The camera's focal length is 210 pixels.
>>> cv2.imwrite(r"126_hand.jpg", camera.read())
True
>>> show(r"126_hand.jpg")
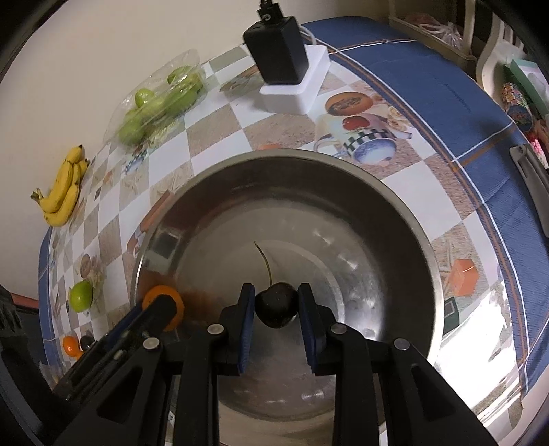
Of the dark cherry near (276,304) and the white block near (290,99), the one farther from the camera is the white block.
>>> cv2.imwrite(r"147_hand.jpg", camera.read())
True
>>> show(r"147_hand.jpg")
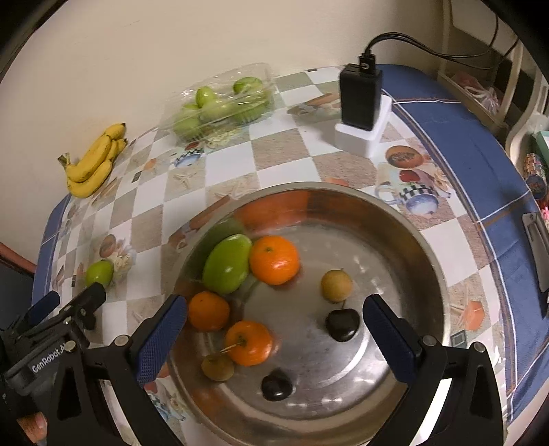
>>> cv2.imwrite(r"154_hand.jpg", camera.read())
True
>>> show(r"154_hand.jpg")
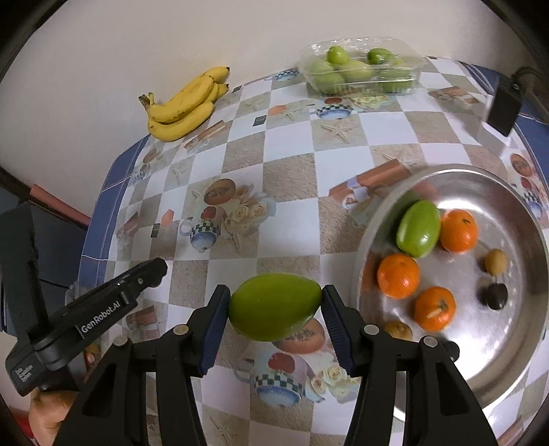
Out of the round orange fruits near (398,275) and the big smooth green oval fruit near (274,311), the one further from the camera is the round orange fruits.
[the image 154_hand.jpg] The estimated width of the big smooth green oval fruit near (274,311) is 1.9 inches.
